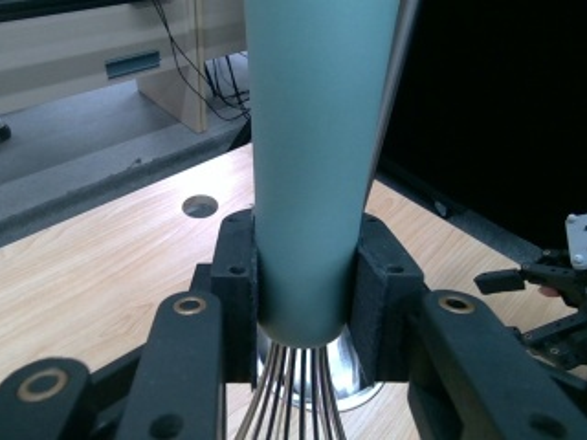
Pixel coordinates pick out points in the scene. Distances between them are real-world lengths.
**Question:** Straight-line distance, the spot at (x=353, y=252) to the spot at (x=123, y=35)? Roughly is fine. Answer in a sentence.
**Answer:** The distance from the spot at (x=353, y=252) to the spot at (x=123, y=35) is 1497 mm.

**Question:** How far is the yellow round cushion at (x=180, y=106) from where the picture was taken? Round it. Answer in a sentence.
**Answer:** I can't find the yellow round cushion in this picture.

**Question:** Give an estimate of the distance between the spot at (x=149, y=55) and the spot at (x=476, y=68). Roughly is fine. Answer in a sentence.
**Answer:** A straight line from the spot at (x=149, y=55) to the spot at (x=476, y=68) would be 1084 mm long.

